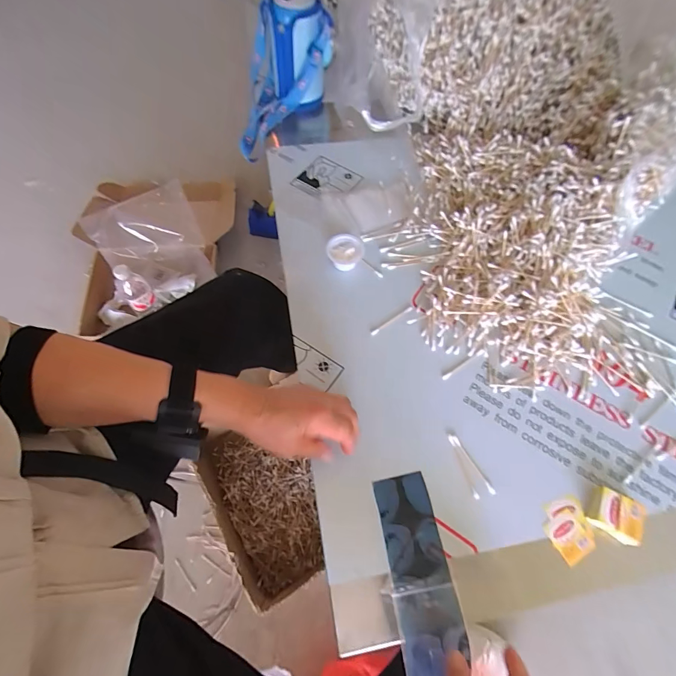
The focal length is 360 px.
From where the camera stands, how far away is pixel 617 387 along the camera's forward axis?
475 mm

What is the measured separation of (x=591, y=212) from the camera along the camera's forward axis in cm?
49.3

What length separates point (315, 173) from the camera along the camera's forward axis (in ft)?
2.06

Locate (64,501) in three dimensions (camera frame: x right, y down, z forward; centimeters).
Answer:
(-20.4, 12.2, 27.1)

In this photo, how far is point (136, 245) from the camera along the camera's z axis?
98.0 centimetres

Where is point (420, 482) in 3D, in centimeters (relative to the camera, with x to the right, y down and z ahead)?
(9.5, 16.6, 41.8)

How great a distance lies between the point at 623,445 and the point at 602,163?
379mm

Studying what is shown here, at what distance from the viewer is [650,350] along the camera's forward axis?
498mm

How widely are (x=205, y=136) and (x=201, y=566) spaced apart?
47.19 inches

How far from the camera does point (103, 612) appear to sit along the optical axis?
0.26 metres

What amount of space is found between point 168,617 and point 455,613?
0.921 feet

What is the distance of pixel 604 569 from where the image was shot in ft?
1.27

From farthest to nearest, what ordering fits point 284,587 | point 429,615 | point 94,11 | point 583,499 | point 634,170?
point 94,11, point 284,587, point 634,170, point 583,499, point 429,615

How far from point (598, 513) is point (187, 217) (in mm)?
1102

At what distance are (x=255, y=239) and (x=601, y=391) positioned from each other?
3.192ft

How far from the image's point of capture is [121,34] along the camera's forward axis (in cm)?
109.1

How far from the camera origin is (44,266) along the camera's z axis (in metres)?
1.24

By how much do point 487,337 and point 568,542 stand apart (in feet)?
0.81

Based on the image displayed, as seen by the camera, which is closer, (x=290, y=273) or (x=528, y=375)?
(x=528, y=375)

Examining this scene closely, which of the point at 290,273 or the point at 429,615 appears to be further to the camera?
the point at 290,273

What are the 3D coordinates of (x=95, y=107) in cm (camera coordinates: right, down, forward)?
(-74.5, -71.0, 111.8)

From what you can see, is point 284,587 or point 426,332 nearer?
point 426,332

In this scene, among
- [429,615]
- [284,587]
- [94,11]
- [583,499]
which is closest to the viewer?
[429,615]
